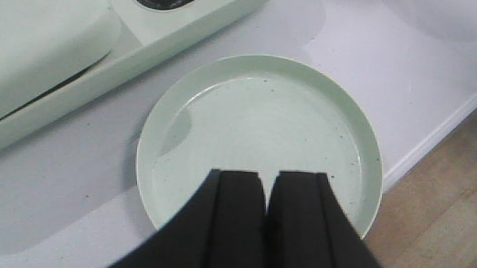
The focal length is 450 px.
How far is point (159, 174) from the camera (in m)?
0.337
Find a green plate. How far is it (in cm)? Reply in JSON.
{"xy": [259, 143], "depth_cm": 36.2}
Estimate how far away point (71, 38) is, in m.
0.278
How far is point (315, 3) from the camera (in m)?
0.455
